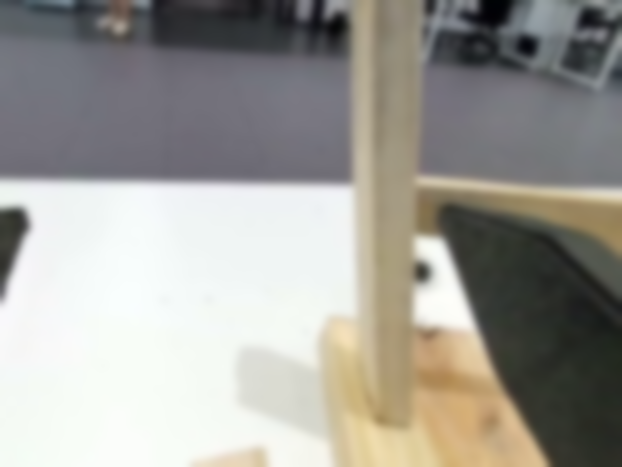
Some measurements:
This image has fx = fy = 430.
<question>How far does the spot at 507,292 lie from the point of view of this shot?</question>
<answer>It's about 0.081 meters away.</answer>
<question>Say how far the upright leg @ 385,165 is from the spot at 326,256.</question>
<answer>roughly 0.207 meters</answer>
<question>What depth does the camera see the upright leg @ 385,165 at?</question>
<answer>I'd say 0.171 meters.</answer>
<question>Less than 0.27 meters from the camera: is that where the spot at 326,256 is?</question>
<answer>no</answer>
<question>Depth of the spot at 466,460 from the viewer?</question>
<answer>Approximately 0.218 meters.</answer>
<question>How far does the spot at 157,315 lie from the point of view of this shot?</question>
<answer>0.284 meters or so.</answer>
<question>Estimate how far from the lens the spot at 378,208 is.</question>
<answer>It's about 0.179 meters away.</answer>
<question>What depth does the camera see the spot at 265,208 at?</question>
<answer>That's 0.421 meters.</answer>
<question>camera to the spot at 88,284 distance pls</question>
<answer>It's 0.296 meters away.</answer>
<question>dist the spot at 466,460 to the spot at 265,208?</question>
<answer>Close to 0.270 meters.</answer>
